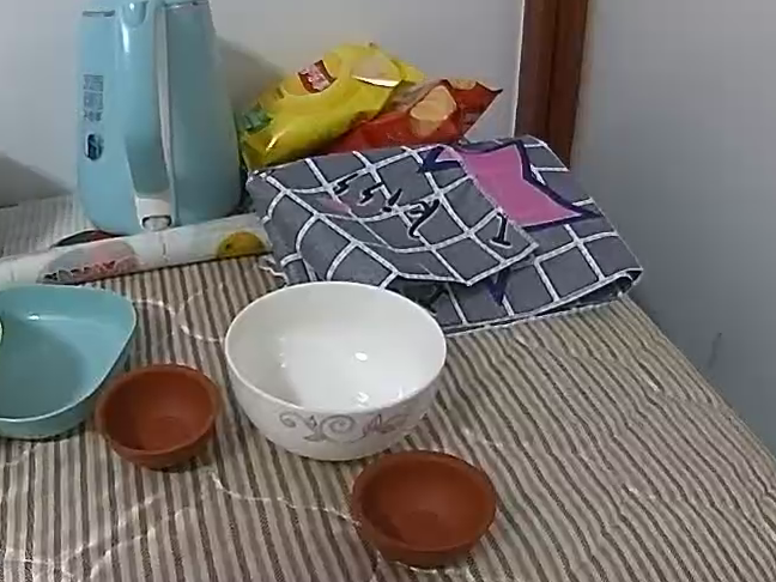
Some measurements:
**How about the white bowl seen at 333,368, does it exceed 30 centimetres across? Return a boolean.**
false

**How much distance separates the camera from the white bowl seen at 333,368 in cm? Leave out the unit.**
44.8

**Measure how far the kettle seen at 153,109 and the white bowl seen at 333,368 are from each other. In cm, please. Leave out the unit.**
23.1

